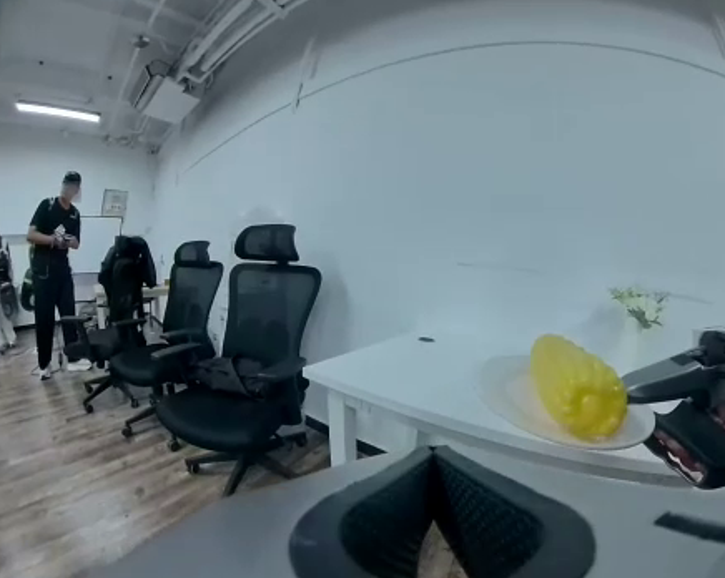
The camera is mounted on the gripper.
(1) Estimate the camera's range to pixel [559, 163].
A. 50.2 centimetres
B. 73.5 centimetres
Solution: B. 73.5 centimetres
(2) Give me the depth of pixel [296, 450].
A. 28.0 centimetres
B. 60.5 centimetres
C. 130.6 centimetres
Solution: C. 130.6 centimetres
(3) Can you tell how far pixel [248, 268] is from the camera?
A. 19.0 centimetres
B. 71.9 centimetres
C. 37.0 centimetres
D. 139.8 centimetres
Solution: D. 139.8 centimetres
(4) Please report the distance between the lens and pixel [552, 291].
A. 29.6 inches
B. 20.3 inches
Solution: A. 29.6 inches
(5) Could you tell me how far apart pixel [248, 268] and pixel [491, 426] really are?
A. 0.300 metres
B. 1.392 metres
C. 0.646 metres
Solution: B. 1.392 metres
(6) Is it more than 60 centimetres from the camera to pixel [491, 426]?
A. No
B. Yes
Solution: A. No
